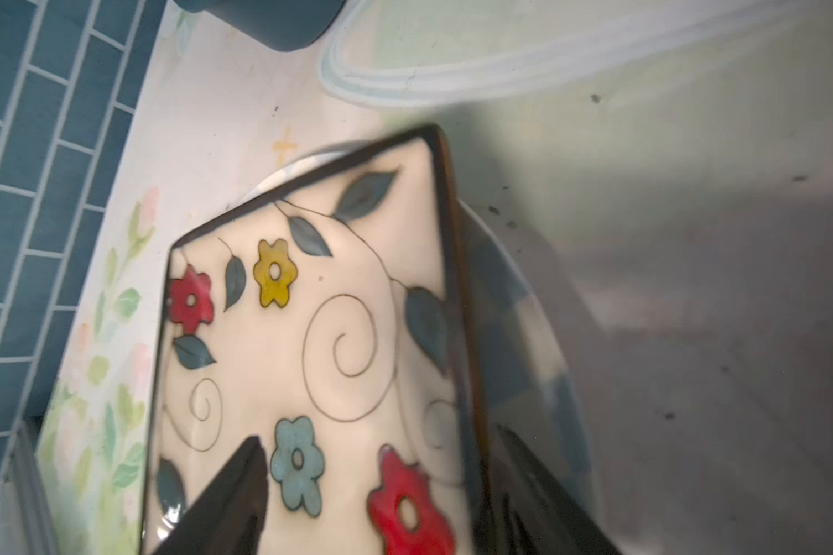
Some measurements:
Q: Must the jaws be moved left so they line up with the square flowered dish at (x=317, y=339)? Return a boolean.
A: True
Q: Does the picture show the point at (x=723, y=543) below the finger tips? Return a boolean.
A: True
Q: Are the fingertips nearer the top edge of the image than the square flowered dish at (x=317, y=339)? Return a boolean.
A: False
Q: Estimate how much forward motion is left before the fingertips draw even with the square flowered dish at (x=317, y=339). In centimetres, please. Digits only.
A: 6.0
